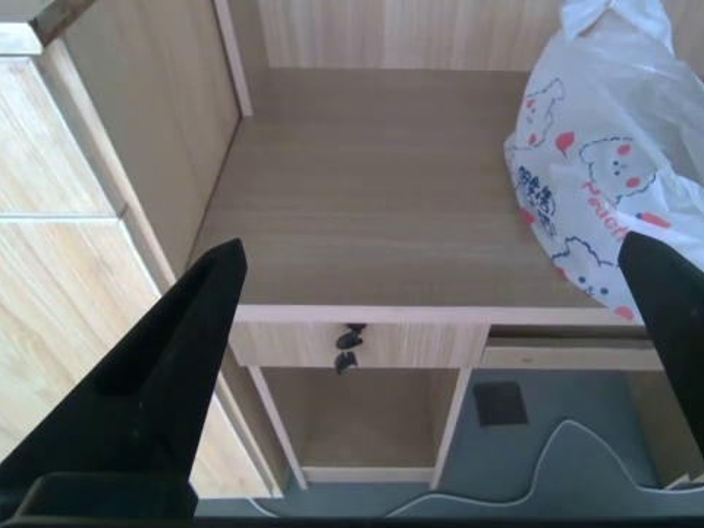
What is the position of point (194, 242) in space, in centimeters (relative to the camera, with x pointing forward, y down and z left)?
(51.6, -2.1, 16.3)

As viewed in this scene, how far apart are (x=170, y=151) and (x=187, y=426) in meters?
0.409

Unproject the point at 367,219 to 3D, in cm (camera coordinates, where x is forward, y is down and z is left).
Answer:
(53.0, -4.7, -1.8)

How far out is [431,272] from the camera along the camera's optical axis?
1.573ft

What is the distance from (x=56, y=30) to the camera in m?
0.304

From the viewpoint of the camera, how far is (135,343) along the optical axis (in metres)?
0.092

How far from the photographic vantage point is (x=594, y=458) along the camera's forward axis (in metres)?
0.991

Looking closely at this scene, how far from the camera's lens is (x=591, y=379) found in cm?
111.7

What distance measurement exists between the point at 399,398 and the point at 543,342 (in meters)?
0.509

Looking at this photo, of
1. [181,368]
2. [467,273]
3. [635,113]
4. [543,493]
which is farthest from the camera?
[543,493]

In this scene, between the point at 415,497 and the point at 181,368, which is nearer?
the point at 181,368

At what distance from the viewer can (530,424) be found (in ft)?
3.448

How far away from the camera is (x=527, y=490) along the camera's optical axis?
0.967 metres

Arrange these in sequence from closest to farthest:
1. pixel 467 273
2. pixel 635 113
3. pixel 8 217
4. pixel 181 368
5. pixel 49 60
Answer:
pixel 181 368 < pixel 49 60 < pixel 8 217 < pixel 467 273 < pixel 635 113

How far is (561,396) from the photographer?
42.72 inches

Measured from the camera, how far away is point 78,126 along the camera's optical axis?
1.120 ft

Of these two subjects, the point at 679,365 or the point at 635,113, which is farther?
the point at 635,113

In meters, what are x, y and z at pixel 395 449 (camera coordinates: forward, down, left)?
(0.915, 0.359, -0.084)

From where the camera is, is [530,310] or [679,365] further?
[530,310]

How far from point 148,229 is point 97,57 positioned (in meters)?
0.138

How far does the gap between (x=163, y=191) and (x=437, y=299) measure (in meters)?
0.269

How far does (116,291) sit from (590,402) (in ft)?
3.353

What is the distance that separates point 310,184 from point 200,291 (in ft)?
1.560
